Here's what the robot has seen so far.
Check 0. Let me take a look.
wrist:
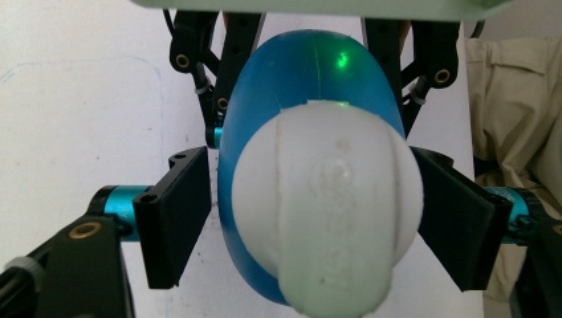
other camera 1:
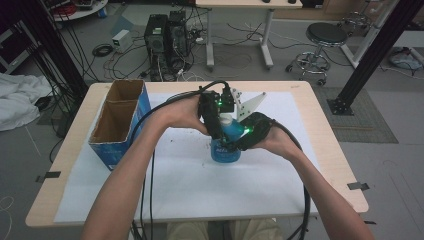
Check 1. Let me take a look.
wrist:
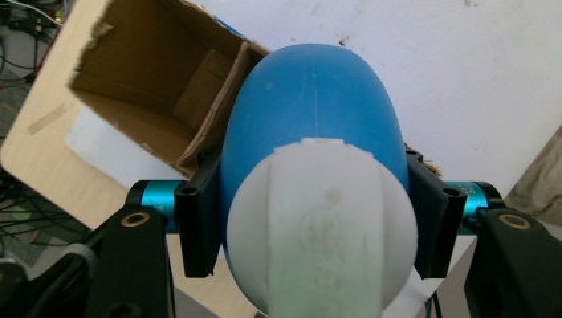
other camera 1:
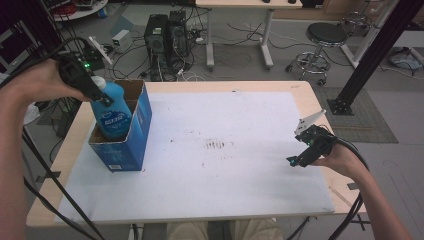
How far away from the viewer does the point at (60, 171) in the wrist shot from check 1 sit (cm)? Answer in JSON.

{"result_cm": 39.1}

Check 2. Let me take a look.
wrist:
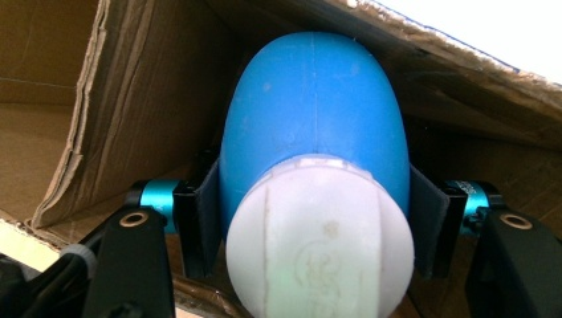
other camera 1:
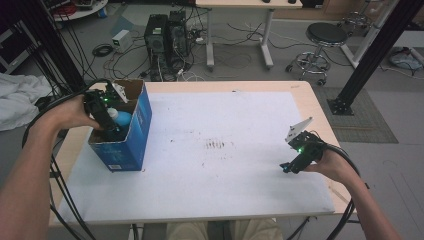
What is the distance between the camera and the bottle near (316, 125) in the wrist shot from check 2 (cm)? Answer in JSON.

{"result_cm": 7.4}

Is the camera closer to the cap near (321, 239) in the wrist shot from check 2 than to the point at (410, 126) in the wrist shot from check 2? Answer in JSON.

{"result": true}

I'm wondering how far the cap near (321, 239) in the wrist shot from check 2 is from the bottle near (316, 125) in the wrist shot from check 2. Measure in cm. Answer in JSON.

{"result_cm": 3.1}

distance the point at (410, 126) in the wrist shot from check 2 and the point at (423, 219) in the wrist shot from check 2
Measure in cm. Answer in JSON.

{"result_cm": 16.3}

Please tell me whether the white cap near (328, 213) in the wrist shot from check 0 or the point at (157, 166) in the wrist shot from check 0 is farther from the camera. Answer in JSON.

{"result": "point at (157, 166) in the wrist shot from check 0"}

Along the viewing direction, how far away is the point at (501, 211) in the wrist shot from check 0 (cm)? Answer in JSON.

{"result_cm": 7.0}

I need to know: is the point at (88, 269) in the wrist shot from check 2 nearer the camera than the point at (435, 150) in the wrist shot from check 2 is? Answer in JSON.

{"result": true}

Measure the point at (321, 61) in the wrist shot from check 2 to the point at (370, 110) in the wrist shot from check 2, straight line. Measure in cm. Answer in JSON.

{"result_cm": 2.0}

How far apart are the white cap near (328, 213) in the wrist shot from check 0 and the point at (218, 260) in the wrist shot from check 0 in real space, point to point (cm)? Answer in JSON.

{"result_cm": 24.8}

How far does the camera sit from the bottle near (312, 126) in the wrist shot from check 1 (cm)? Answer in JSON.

{"result_cm": 7.5}

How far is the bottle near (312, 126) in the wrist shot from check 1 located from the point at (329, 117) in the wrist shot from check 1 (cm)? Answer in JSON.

{"result_cm": 0.5}

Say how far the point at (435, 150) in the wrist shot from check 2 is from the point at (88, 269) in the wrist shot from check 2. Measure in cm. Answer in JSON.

{"result_cm": 22.7}

